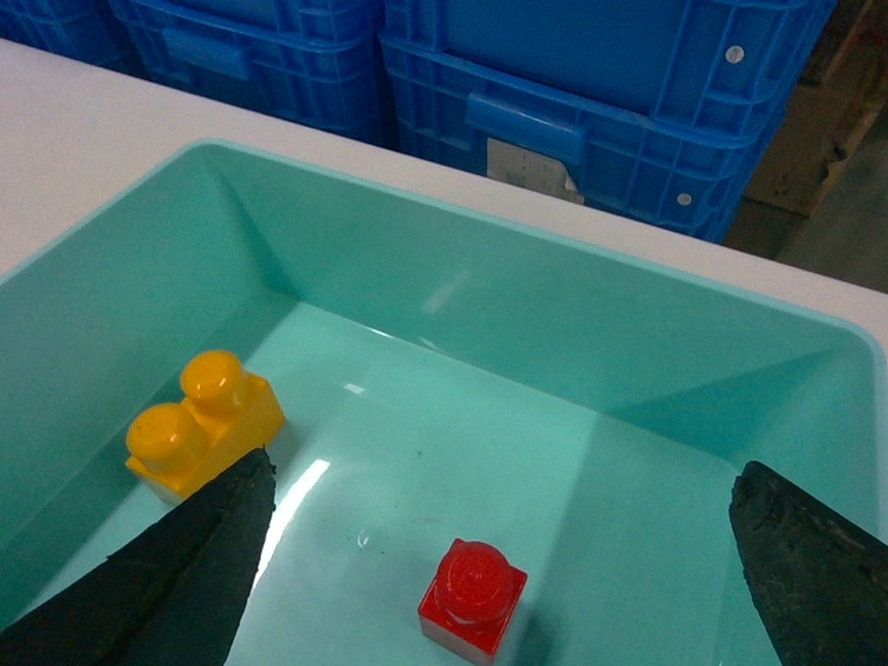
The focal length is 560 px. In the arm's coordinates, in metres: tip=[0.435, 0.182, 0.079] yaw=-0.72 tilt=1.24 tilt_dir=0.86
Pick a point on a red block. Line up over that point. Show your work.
Red block: pixel (469, 602)
Where the gripper would land: (481, 636)
Error right in the image ≈ -0.004 m
Error up in the image ≈ 0.007 m
Image right, in the arm's axes = (cos(yaw), sin(yaw)) = (cos(-0.72), sin(-0.72)) = (0.752, -0.659)
Image up, in the arm's axes = (-sin(yaw), cos(yaw)) = (0.659, 0.752)
Move = error right · image right + error up · image up = -0.004 · (0.752, -0.659) + 0.007 · (0.659, 0.752) = (0.002, 0.008) m
Goal = tip + move = (0.435, 0.182) + (0.002, 0.008) = (0.437, 0.190) m
Length of the move = √(0.002² + 0.008²) = 0.008 m
Lined up before moving (within 0.02 m)? 0.008 < 0.02, so yes
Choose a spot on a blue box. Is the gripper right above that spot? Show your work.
Blue box: pixel (645, 169)
Where the gripper would land: (481, 636)
Error right in the image ≈ 0.132 m
Error up in the image ≈ 0.327 m
Image right, in the arm's axes = (cos(yaw), sin(yaw)) = (cos(-0.72), sin(-0.72)) = (0.752, -0.659)
Image up, in the arm's axes = (-sin(yaw), cos(yaw)) = (0.659, 0.752)
Move = error right · image right + error up · image up = 0.132 · (0.752, -0.659) + 0.327 · (0.659, 0.752) = (0.315, 0.159) m
Goal = tip + move = (0.435, 0.182) + (0.315, 0.159) = (0.750, 0.341) m
Length of the move = √(0.315² + 0.159²) = 0.353 m
Lined up (within 0.02 m)? 0.353 ≥ 0.02, so no
